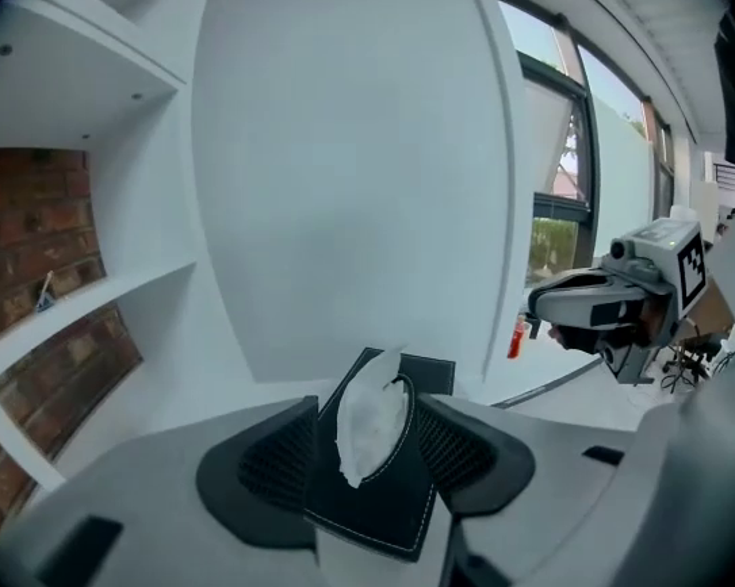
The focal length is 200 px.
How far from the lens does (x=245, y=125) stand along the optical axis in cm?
41.0

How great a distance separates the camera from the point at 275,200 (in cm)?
49.7

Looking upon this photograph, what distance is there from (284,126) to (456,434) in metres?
0.668

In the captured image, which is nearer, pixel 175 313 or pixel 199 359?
pixel 175 313

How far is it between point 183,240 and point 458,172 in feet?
2.158

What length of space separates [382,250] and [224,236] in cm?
46.7

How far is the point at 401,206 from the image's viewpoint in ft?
1.774

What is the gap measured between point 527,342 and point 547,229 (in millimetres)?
612

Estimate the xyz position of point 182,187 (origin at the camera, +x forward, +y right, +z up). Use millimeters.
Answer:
(188, -235, 137)

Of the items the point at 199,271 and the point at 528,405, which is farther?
the point at 528,405

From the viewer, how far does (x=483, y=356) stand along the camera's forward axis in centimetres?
77.9

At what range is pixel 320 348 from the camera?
671mm

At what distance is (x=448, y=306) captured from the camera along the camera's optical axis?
0.669 m

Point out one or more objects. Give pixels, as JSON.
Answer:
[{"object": "tissue", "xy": [367, 425]}, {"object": "box", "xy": [376, 497]}]

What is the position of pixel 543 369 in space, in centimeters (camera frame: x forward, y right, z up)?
(89.4, 97.3, -41.9)

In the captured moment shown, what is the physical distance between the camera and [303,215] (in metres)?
0.521

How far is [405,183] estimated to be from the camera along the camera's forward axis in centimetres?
52.0

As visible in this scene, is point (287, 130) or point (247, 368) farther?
point (287, 130)
